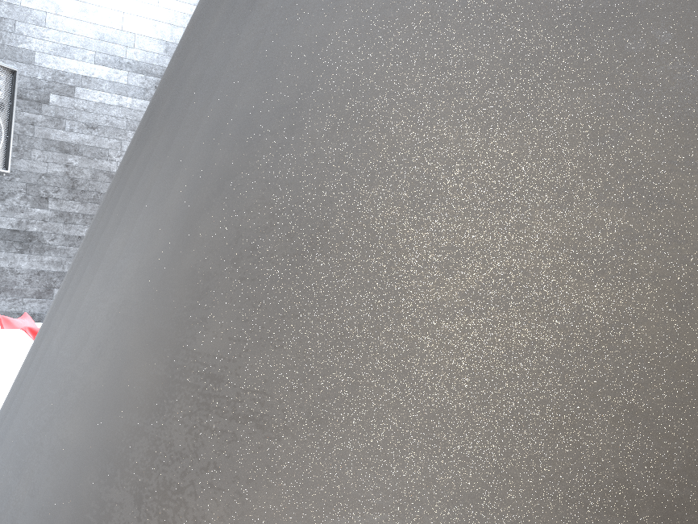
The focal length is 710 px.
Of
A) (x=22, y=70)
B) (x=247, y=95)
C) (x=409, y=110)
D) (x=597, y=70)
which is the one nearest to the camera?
(x=597, y=70)

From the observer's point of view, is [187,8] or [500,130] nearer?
[500,130]

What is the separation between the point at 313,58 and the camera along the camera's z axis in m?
0.26

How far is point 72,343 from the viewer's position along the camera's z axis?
30 cm

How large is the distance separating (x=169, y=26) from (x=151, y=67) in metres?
0.37

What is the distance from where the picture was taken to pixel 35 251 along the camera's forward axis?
16.6 feet

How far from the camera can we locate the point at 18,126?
4.99 meters

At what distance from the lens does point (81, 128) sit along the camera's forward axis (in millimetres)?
5211

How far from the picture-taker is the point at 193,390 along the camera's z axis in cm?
22

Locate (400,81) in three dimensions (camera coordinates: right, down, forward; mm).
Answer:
(16, -56, 223)

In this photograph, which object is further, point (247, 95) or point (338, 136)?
point (247, 95)

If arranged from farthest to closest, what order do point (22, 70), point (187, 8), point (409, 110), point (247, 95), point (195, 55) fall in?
point (187, 8), point (22, 70), point (195, 55), point (247, 95), point (409, 110)

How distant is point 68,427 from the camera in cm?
27

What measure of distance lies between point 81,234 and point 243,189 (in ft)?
17.5

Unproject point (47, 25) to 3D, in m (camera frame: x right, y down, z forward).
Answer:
(-2.15, -1.69, 5.08)

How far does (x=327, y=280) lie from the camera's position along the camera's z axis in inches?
8.1

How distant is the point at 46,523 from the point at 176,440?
72mm

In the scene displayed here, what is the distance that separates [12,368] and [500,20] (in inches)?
147

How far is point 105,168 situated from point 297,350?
5462mm

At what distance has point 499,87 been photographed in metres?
0.20

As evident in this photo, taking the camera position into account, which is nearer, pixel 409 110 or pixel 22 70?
pixel 409 110

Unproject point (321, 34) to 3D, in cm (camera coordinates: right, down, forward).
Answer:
(-1, -8, 26)

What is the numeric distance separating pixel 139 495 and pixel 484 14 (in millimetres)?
178
